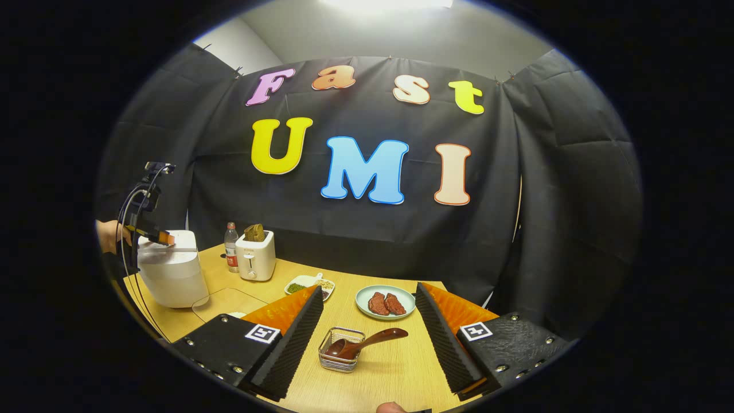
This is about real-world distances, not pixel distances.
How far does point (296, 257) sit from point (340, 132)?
0.65 meters

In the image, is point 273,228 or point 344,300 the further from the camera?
point 273,228

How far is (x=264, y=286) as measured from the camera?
525 millimetres

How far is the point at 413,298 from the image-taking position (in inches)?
20.06

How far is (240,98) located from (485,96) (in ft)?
4.75

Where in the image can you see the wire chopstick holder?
[342, 350]

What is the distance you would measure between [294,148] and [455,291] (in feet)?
3.39

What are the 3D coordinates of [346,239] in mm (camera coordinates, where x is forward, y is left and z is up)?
(742, 92, -137)

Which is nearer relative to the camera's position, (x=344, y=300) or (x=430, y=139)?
(x=344, y=300)

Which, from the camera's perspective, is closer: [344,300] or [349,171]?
[344,300]

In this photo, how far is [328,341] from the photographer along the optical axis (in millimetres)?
278

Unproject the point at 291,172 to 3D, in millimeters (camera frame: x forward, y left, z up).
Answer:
(748, 342, 187)

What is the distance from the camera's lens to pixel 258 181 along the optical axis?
29.67 inches

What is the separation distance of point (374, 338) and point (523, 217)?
0.76 m

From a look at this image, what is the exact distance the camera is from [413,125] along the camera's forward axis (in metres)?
0.72

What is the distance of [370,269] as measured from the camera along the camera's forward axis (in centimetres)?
73.7

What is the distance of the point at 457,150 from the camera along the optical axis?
2.311ft

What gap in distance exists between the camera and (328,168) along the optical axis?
0.74 meters
